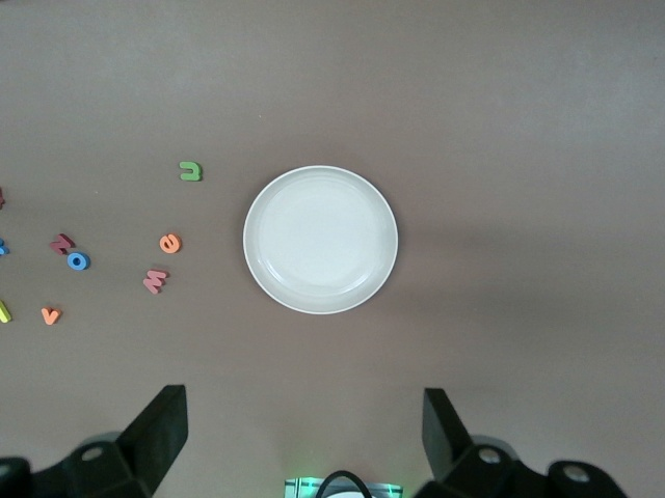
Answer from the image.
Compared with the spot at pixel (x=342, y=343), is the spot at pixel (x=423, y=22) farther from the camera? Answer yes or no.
no

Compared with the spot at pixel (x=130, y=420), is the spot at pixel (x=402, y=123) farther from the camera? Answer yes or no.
no

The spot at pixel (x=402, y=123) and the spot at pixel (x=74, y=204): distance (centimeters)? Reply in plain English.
~44.1 centimetres

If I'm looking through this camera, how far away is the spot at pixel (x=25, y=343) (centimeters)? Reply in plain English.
About 59.1 centimetres.

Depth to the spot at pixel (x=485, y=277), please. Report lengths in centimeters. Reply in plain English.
I'd say 55.5 centimetres.

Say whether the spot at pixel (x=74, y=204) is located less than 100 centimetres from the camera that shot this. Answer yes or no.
yes

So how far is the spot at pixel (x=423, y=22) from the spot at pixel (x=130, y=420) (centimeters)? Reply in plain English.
It's about 70.5 centimetres.

